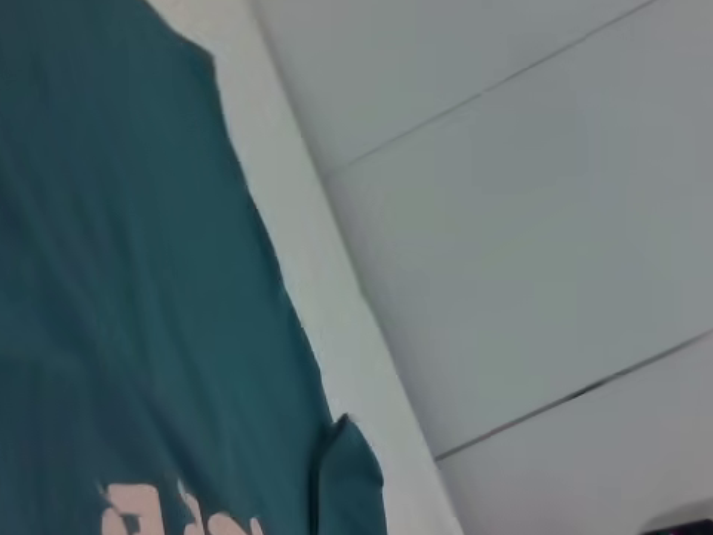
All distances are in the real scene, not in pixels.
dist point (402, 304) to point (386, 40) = 34.2 cm
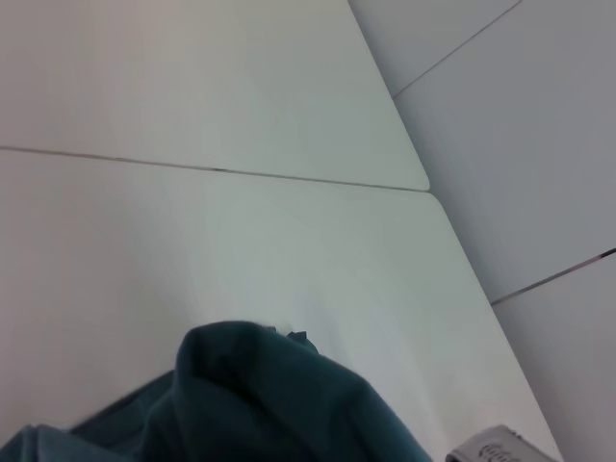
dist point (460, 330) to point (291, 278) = 30.9 cm
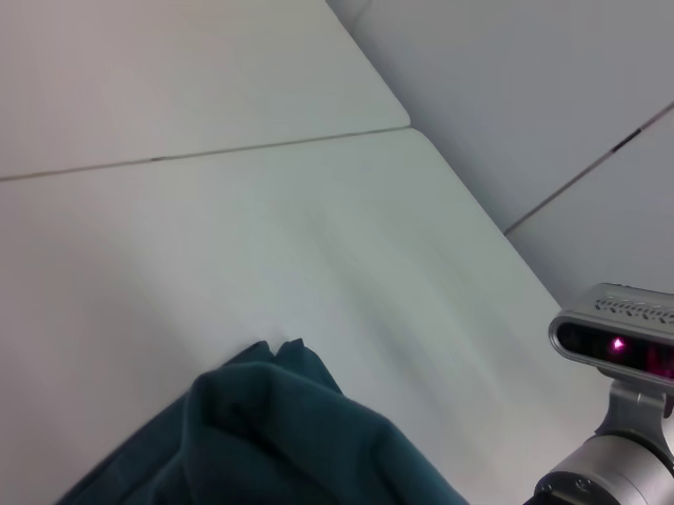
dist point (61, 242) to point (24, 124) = 10.3 cm
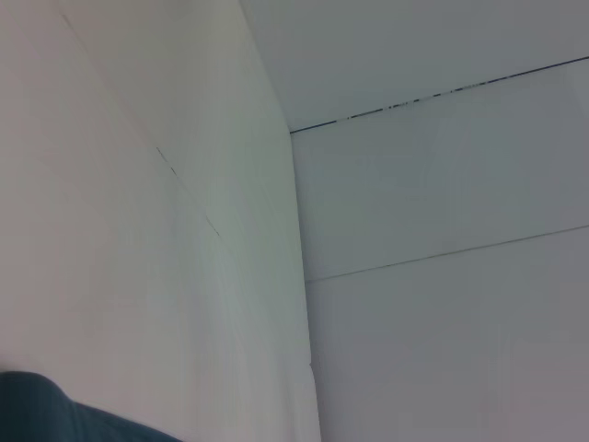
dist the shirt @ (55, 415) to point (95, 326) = 7.4 cm
